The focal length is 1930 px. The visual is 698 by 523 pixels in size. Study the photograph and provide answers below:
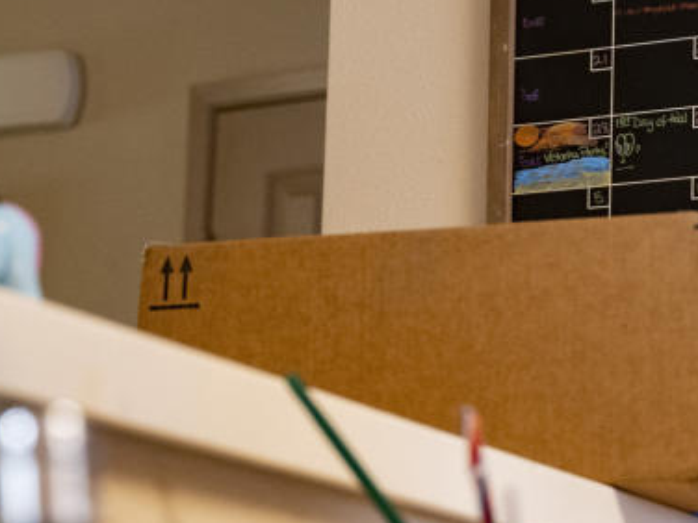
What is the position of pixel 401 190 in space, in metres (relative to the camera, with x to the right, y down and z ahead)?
(0.06, -0.08, 2.22)

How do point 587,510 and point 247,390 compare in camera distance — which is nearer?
point 247,390

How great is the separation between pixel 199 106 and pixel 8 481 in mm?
3251

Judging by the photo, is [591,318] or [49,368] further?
[591,318]

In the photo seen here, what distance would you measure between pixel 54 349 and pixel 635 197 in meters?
1.49

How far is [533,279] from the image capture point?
1.30 m

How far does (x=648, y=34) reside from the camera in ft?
7.12

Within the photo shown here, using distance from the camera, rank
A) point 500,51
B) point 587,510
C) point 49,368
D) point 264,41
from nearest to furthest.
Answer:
point 49,368 → point 587,510 → point 500,51 → point 264,41

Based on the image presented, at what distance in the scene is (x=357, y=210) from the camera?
88.0 inches

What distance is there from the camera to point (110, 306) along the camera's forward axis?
3.69 meters

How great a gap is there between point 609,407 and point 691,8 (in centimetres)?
99

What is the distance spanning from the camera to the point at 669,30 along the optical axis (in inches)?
84.9

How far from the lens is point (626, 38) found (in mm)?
2175

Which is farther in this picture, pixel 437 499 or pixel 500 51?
pixel 500 51

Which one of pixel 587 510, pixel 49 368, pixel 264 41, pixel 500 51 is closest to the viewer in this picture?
pixel 49 368

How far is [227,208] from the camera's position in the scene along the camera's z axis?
3.64 m

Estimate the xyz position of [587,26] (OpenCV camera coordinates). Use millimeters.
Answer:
(272, -268, 2193)

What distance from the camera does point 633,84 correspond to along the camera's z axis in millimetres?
2158

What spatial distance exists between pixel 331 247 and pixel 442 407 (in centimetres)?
15

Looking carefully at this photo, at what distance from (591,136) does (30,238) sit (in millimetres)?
1439

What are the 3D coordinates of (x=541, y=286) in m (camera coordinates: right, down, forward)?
(0.13, 0.02, 1.30)

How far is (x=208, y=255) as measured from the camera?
1.44 metres

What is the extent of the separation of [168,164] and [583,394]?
2.47m
